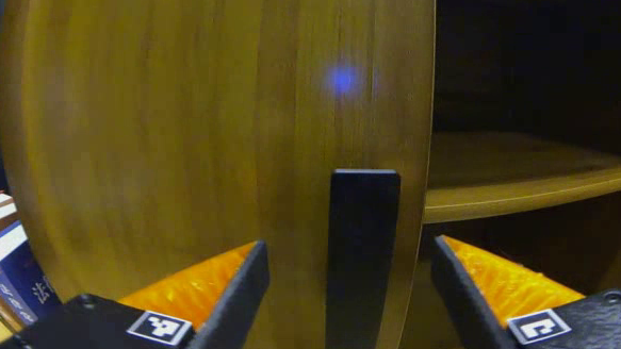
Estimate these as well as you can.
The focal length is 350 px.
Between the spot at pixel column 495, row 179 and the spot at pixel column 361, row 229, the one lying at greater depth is the spot at pixel column 495, row 179.
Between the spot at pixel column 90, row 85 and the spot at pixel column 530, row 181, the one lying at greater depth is the spot at pixel column 530, row 181.
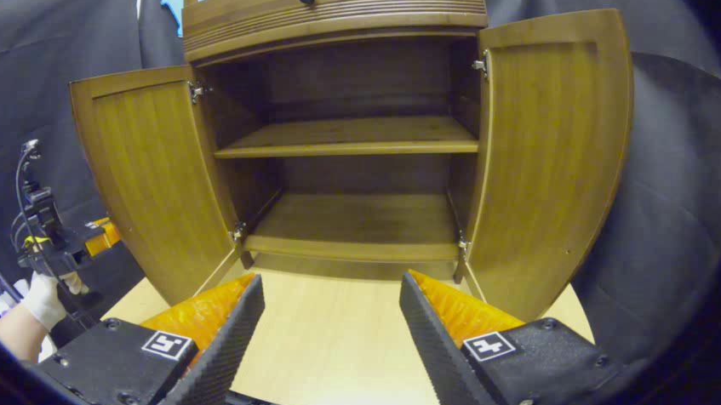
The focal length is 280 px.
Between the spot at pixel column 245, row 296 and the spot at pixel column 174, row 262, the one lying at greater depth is the spot at pixel column 174, row 262.
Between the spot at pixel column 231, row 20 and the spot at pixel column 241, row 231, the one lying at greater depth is the spot at pixel column 241, row 231.
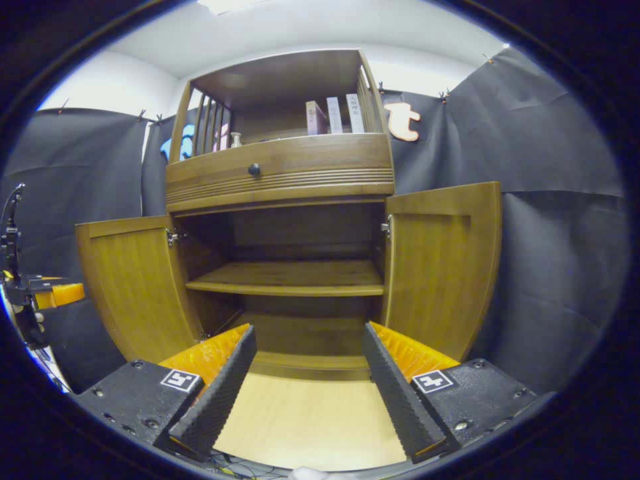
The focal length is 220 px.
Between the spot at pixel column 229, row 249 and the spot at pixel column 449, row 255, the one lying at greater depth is the spot at pixel column 229, row 249.
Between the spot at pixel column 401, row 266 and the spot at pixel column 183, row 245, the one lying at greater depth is the spot at pixel column 183, row 245.
